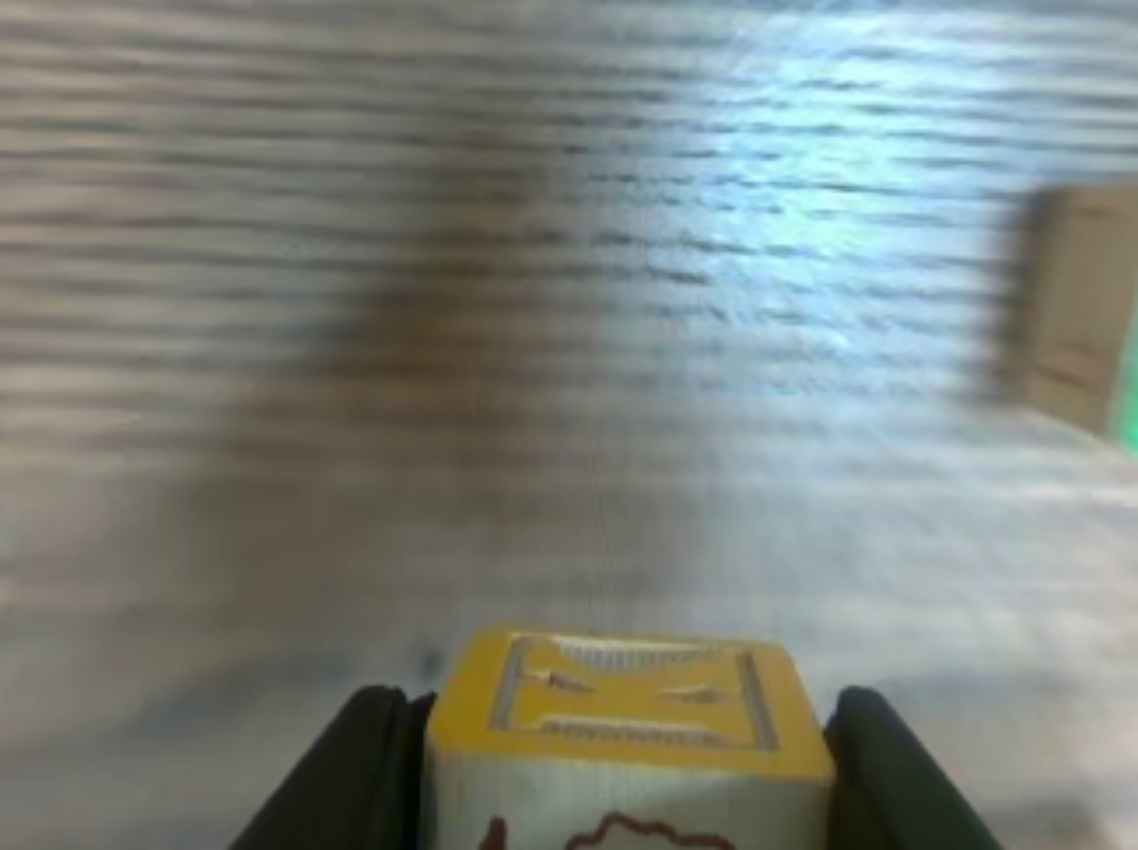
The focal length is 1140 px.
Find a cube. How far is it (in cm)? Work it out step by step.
Pixel: (632, 771)
Opposite edges: (425, 804), (828, 804)
Apparent span = 828 - 425 = 403 px
Actual span ≈ 2.8 cm
Distance from the camera = focal length · actual span / apparent span = 1140 · 2.8 / 403 = 7.9 cm
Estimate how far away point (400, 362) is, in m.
0.143
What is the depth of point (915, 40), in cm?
13.9
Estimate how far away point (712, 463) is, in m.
0.144
